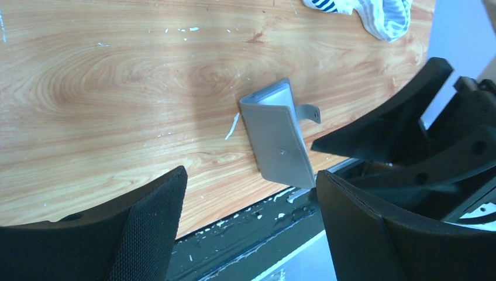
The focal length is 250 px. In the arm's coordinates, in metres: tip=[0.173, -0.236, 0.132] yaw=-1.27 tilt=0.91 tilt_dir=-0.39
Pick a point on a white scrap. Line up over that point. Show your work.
White scrap: at (236, 117)
Where the gripper would land: (171, 138)
Gap right in the image ≈ 0.076 m
Gap up in the image ≈ 0.016 m
Image right, in the arm's axes = (cos(yaw), sin(yaw)) = (cos(-1.27), sin(-1.27)) = (0.296, -0.955)
Image up, in the arm's axes = (-sin(yaw), cos(yaw)) = (0.955, 0.296)
Move = gap right * image right + gap up * image up = 0.076 * (0.296, -0.955) + 0.016 * (0.955, 0.296) = (0.038, -0.068) m
Target = tip + move = (0.173, -0.236) + (0.038, -0.068) = (0.211, -0.304) m
Length of the move = sqrt(0.038^2 + (-0.068)^2) = 0.078 m
Lined up before the move (within 0.02 m)? 0.078 >= 0.02, so no
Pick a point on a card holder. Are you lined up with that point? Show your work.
Card holder: at (272, 115)
Where the gripper would land: (171, 138)
Gap right in the image ≈ 0.087 m
Gap up in the image ≈ 0.022 m
Image right, in the arm's axes = (cos(yaw), sin(yaw)) = (cos(-1.27), sin(-1.27)) = (0.296, -0.955)
Image up, in the arm's axes = (-sin(yaw), cos(yaw)) = (0.955, 0.296)
Move = gap right * image right + gap up * image up = 0.087 * (0.296, -0.955) + 0.022 * (0.955, 0.296) = (0.047, -0.077) m
Target = tip + move = (0.173, -0.236) + (0.047, -0.077) = (0.220, -0.313) m
Length of the move = sqrt(0.047^2 + (-0.077)^2) = 0.090 m
Lined up (within 0.02 m)? 0.090 >= 0.02, so no
